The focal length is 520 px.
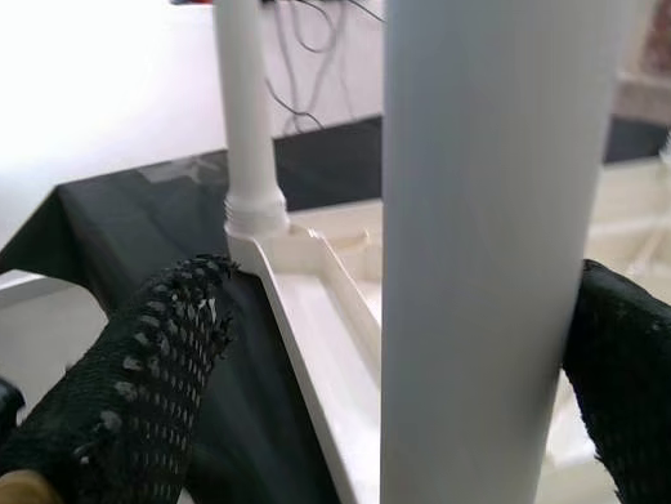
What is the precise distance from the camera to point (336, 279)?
1.210ft

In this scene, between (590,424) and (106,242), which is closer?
(590,424)

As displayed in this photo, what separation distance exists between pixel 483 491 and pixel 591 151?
2.14 inches

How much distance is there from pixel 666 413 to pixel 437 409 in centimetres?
3.0

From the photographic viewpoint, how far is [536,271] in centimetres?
6.9

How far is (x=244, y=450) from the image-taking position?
0.27 meters

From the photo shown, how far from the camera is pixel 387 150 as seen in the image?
2.90 inches

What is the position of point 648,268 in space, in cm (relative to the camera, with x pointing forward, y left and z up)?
(38.9, -23.6, -1.3)

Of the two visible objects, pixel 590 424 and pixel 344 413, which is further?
pixel 344 413

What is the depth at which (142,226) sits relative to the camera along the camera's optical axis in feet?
1.71

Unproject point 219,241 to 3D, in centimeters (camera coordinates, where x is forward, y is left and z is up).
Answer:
(47.9, 10.6, 0.9)

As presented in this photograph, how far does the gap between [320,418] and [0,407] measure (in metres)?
0.14

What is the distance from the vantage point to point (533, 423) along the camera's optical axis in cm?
8.0

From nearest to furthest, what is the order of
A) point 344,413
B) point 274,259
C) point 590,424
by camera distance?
point 590,424, point 344,413, point 274,259

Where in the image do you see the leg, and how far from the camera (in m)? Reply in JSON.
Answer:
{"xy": [504, 270], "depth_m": 0.068}

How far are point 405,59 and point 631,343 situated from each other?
49mm

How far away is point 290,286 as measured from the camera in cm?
38.4

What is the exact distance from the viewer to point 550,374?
79 mm
